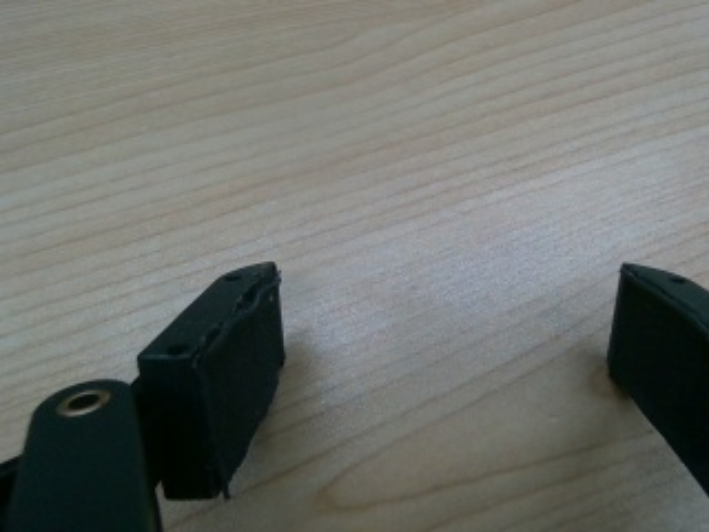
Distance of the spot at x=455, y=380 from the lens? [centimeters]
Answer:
Maybe 10.4 centimeters.
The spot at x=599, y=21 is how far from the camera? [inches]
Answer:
About 6.2 inches from the camera.
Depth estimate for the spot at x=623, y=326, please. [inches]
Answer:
It's 3.3 inches away.
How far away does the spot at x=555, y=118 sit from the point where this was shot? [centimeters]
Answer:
It's roughly 13.7 centimeters from the lens.
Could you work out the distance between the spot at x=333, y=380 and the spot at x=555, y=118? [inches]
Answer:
About 3.9 inches, straight-line.
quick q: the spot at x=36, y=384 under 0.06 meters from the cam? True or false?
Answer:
False.
